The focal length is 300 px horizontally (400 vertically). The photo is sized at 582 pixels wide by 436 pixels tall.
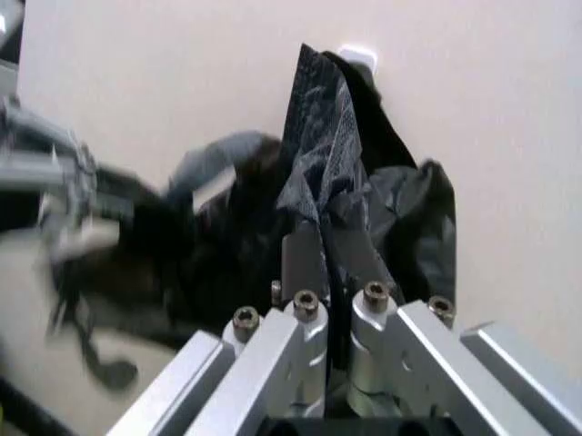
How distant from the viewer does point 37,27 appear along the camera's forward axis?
544 millimetres

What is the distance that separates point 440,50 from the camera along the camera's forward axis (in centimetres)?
35.6

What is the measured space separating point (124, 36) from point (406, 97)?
0.452 metres

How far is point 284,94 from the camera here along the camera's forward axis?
0.414m

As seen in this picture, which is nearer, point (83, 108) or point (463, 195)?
point (463, 195)

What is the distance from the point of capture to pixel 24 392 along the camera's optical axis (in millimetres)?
592

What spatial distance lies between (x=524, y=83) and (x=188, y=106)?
441 mm

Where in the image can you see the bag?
[318,153]

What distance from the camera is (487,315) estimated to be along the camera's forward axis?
350 millimetres

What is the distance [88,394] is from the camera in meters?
0.542

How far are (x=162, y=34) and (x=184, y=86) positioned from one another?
7.6 centimetres

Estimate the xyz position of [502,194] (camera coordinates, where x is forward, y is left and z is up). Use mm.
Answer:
(343, -251, 22)

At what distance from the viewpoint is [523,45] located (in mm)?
331

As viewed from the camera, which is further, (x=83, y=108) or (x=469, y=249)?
(x=83, y=108)

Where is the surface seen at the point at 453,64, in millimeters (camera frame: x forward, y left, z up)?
(352, -199, 140)

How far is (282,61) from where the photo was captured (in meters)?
0.413

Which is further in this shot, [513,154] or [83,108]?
[83,108]

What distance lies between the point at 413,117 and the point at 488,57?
94 mm
